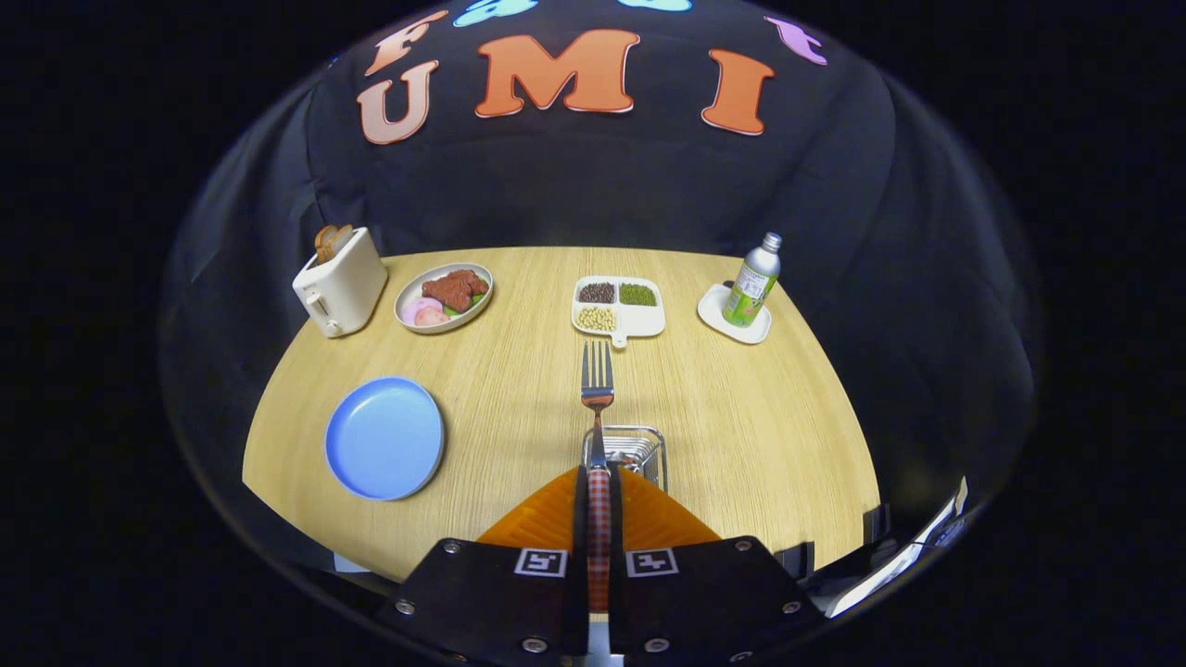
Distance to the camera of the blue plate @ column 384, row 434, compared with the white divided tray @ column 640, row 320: closer.
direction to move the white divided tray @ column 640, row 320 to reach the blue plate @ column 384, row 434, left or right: left
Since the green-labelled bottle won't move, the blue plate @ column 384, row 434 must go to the right in the image to meet it.
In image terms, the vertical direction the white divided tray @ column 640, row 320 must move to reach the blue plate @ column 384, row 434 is down.
